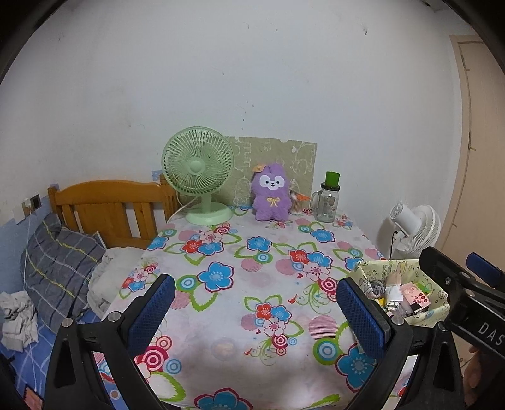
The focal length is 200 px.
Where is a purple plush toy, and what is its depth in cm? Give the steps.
Position in the image: (270, 184)
Endpoints: (255, 193), (289, 191)
Size in the image = √((289 − 255)² + (193 − 191)²) = 34 px
Physical size ≈ 12.5 cm
Depth = focal length × physical size ÷ size in the image = 200 × 12.5 ÷ 34 = 73.5 cm
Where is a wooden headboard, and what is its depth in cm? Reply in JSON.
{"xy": [98, 202], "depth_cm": 73.6}
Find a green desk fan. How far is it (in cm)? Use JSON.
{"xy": [197, 158], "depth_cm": 50.4}
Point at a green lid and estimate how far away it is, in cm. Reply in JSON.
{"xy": [332, 177], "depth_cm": 64.0}
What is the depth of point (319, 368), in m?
0.228
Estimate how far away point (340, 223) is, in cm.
69.8
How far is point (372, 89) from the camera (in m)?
0.590
